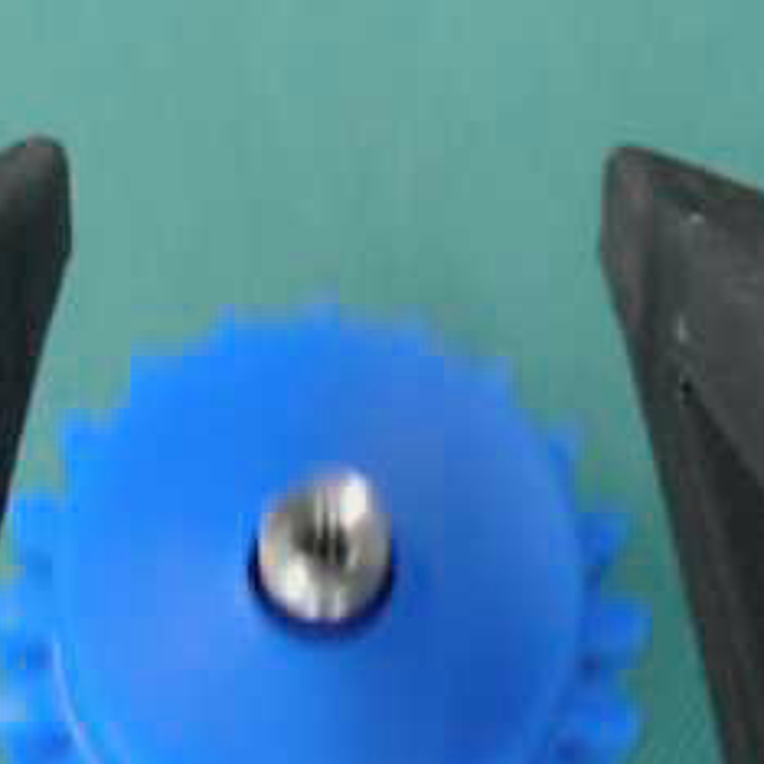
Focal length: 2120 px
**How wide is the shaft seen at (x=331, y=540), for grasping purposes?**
1.2 cm

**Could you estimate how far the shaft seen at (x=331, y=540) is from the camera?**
19.3 cm

